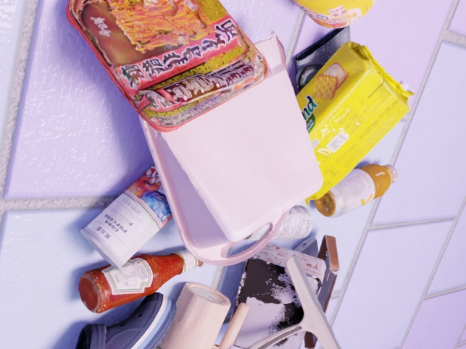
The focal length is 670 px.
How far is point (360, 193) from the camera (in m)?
1.177
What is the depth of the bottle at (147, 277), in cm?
93.8
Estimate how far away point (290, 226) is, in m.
1.056
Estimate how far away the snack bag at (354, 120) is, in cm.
101.1
